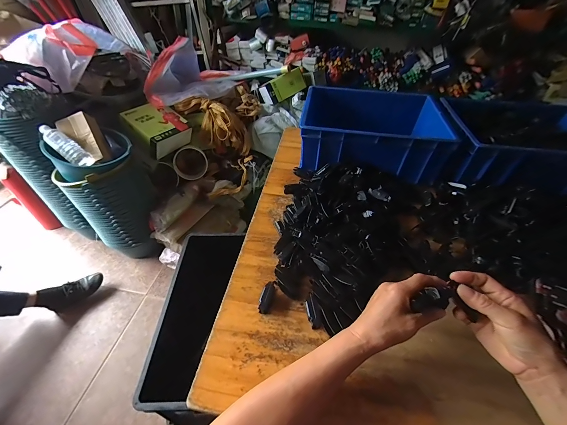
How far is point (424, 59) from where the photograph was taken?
55.83 inches

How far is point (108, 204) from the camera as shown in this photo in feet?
3.43

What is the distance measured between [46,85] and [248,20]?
109.3 centimetres

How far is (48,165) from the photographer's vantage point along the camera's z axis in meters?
1.07

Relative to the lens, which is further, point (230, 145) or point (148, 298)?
point (230, 145)

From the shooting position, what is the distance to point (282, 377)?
0.939ft

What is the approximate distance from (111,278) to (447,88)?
2.12m

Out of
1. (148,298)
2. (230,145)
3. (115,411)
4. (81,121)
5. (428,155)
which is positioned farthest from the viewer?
(230,145)

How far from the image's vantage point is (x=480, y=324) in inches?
12.87

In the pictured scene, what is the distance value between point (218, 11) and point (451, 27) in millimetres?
1278

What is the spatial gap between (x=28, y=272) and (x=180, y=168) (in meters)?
0.95

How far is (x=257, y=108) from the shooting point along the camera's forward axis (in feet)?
5.00

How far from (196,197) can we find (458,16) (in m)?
1.48

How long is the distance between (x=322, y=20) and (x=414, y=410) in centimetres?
175.0

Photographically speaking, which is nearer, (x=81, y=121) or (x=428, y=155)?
(x=428, y=155)

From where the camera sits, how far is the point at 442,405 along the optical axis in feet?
1.04

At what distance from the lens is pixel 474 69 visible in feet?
4.53

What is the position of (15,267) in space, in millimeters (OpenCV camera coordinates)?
(-1419, 291, 1363)

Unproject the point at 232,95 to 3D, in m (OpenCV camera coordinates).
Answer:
(-0.308, -0.709, 1.566)

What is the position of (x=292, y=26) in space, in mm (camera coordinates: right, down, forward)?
(53, -1079, 1502)

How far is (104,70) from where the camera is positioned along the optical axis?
1228mm

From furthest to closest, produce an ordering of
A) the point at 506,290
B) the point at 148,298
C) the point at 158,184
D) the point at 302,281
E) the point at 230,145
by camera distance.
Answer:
the point at 230,145 > the point at 158,184 > the point at 148,298 > the point at 302,281 > the point at 506,290
